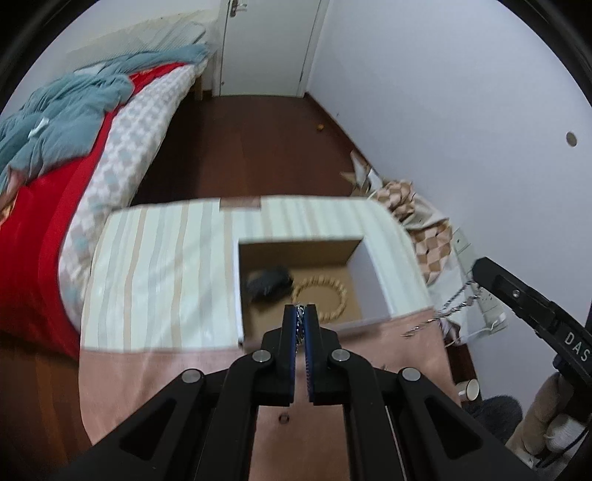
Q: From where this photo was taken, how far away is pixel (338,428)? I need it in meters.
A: 0.219 meters
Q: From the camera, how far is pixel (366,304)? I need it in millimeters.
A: 305 millimeters
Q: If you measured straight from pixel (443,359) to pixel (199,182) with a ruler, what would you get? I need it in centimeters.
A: 115.2 centimeters
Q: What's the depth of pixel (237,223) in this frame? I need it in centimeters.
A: 36.1 centimeters
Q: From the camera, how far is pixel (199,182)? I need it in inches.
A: 39.9 inches
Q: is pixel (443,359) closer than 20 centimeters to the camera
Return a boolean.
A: False
